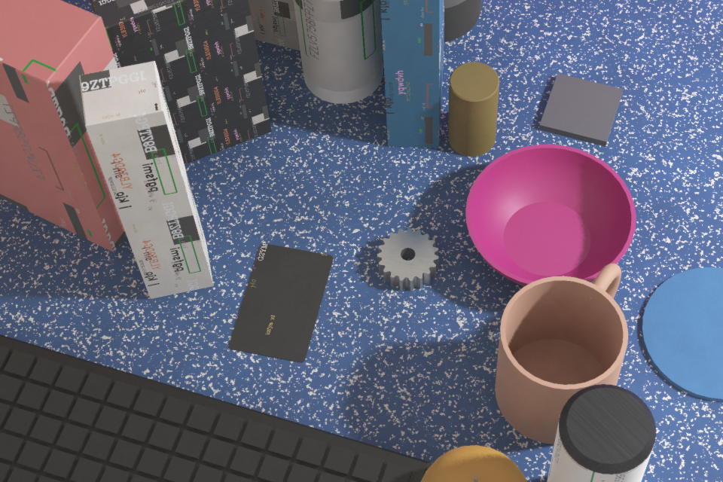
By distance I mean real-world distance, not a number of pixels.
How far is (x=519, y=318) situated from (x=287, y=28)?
0.315m

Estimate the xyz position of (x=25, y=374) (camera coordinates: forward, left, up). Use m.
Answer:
(0.901, 0.224, -0.089)

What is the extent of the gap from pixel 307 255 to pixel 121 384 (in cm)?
16.0

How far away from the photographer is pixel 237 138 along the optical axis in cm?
100.4

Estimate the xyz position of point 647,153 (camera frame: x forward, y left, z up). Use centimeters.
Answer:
(99.0, -21.0, 6.4)

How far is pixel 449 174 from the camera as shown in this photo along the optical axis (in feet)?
3.242

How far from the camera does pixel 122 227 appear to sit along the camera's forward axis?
962 millimetres

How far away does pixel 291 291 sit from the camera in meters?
0.942

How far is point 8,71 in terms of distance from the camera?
2.660 ft

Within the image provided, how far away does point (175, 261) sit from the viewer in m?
0.910

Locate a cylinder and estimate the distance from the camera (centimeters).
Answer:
[473,108], 94.4 centimeters

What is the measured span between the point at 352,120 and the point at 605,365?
0.894ft

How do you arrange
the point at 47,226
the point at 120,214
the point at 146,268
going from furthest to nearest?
the point at 47,226, the point at 146,268, the point at 120,214

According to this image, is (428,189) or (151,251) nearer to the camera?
(151,251)

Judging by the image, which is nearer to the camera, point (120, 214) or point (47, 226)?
point (120, 214)

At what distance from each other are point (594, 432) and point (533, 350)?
174mm

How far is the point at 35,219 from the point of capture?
985mm

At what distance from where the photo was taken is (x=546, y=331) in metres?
0.901

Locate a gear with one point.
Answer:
(413, 267)
